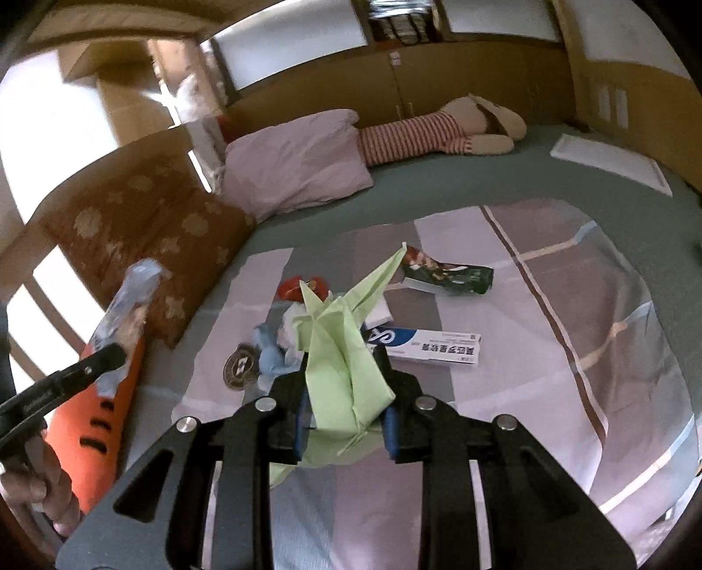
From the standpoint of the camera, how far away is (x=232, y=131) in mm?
1077

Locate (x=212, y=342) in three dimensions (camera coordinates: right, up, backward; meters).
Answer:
(-0.245, -0.104, -0.439)

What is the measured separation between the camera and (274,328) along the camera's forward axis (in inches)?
16.68

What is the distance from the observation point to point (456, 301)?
35.2 centimetres

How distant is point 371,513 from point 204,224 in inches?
25.84

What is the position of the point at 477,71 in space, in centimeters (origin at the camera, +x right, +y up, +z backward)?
(61.8, 102.1, -87.3)

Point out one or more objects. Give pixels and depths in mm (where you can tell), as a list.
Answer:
- red wrapper (294, 287)
- bed (571, 351): 231 mm
- dark green snack wrapper (448, 274): 348 mm
- folded green paper (342, 347): 102 mm

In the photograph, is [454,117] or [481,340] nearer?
[481,340]

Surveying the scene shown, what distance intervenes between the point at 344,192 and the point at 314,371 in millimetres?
710

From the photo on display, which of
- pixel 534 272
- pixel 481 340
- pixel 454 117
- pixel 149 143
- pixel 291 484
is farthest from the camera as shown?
pixel 454 117

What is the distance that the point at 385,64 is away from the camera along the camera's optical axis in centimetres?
92.3

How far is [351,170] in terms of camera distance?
777 millimetres

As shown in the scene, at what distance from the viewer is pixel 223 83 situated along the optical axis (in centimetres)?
101.9

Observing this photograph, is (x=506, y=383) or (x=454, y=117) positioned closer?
(x=506, y=383)

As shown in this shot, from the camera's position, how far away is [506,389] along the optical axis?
0.238 metres

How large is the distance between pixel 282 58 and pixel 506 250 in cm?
135.3

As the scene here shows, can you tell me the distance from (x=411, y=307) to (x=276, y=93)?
1.242 meters

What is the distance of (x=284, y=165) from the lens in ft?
2.586
